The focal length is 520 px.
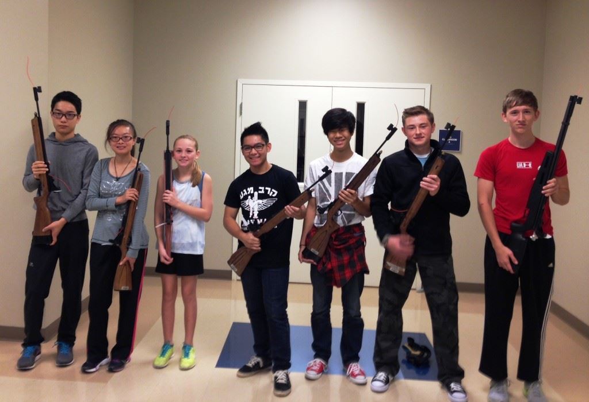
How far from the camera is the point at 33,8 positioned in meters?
3.02

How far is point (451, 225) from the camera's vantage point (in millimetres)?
4691

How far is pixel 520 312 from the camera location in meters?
4.15

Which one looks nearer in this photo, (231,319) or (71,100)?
(71,100)

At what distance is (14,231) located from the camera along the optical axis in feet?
10.1

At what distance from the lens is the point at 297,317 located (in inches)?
150

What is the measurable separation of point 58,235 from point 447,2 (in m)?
3.72

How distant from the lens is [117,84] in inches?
173

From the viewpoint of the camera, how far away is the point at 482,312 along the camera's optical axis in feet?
13.4

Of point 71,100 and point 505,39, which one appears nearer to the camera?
point 71,100

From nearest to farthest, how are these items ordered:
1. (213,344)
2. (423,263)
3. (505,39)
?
1. (423,263)
2. (213,344)
3. (505,39)

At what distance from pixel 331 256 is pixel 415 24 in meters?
2.87

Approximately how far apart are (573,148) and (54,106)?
142 inches

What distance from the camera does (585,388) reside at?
271 cm

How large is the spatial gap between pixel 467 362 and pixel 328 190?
1.38m

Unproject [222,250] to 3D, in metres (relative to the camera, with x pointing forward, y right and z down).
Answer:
(4.88, -0.68, 0.46)

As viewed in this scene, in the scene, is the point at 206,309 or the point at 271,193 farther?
the point at 206,309

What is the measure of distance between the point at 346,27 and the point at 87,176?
2.84 m

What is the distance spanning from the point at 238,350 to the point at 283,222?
976 mm

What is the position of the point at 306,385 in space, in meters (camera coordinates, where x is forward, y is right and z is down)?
(2.64, 0.06, 0.94)

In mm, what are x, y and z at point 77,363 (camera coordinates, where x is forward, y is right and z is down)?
(2816, -1178, 887)

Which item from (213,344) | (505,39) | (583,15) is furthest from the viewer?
(505,39)

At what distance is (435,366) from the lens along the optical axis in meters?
2.94
